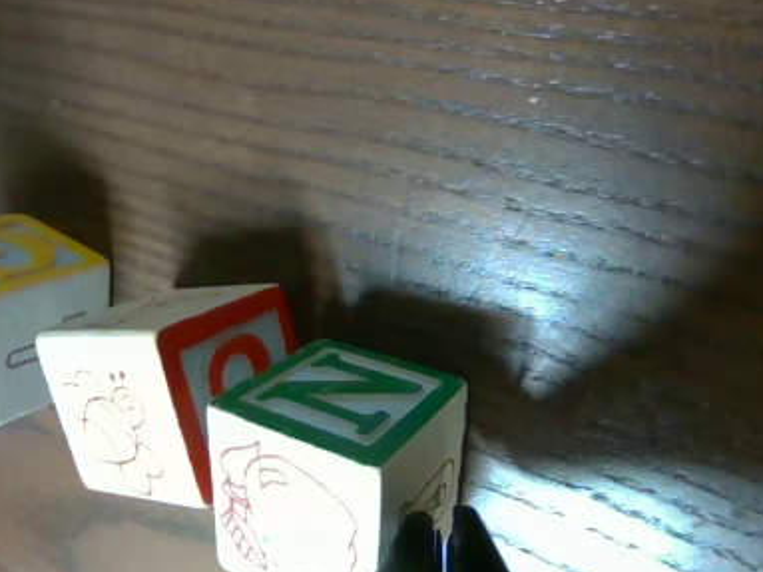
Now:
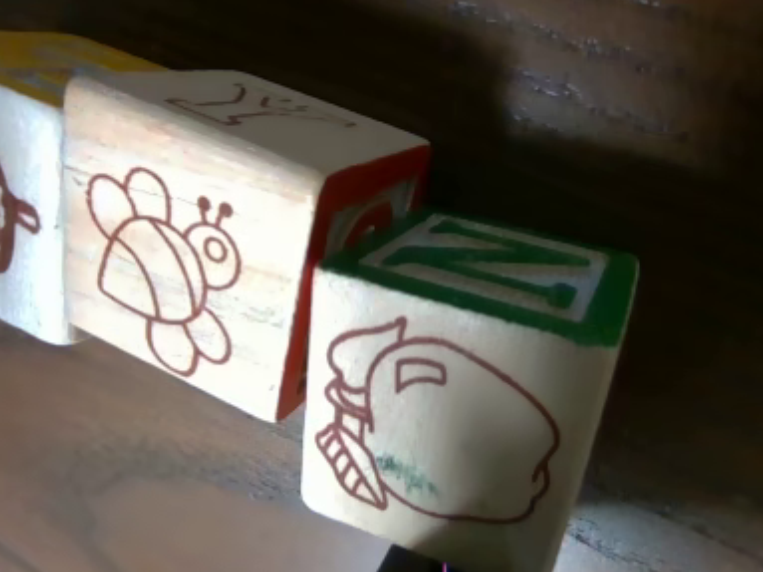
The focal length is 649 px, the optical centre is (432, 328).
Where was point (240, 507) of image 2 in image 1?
[158, 540]
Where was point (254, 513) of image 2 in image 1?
[167, 545]
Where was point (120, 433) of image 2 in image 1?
[80, 489]
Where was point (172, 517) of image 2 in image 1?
[120, 552]
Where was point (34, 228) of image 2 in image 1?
out of view
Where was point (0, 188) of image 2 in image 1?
out of view
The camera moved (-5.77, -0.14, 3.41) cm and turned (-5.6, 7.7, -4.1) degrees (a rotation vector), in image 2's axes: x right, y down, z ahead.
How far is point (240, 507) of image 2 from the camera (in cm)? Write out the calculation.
In image 1: (158, 540)
Lens distortion: small
With the camera's turn undone = (158, 540) rotated by (5.6, -7.7, 4.1) degrees = (44, 460)
Parallax in x = 44 - 240 = -196 px
Pixels from centre = 44 - 432 = -388 px
Depth = (focal length · move right - pixels from centre · move ahead) / parallax = (649 · (-5.77) - (-388) · 3.41) / (-196) = (-3744.73 - (-1323.08)) / (-196) = -2421.65 / (-196) = 12.4 cm
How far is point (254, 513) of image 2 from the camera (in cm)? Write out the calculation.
In image 1: (167, 545)
Lens distortion: small
With the camera's turn undone = (167, 545) rotated by (5.6, -7.7, 4.1) degrees = (54, 465)
Parallax in x = 54 - 254 = -200 px
Pixels from centre = 54 - 432 = -378 px
Depth = (focal length · move right - pixels from centre · move ahead) / parallax = (649 · (-5.77) - (-378) · 3.41) / (-200) = (-3744.73 - (-1288.98)) / (-200) = -2455.75 / (-200) = 12.3 cm
